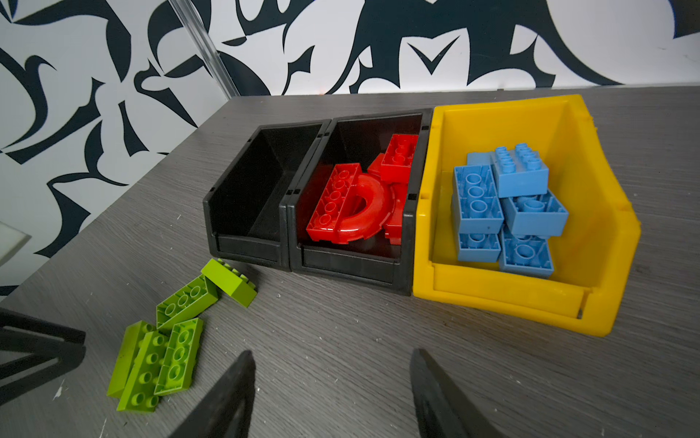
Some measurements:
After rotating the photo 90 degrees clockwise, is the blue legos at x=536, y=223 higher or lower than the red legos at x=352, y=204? Lower.
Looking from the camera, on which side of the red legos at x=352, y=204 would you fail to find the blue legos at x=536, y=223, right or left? Left.
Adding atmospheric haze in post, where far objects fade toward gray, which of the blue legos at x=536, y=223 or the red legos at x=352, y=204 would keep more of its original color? The blue legos.
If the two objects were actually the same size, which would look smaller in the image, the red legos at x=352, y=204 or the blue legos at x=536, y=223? The red legos.
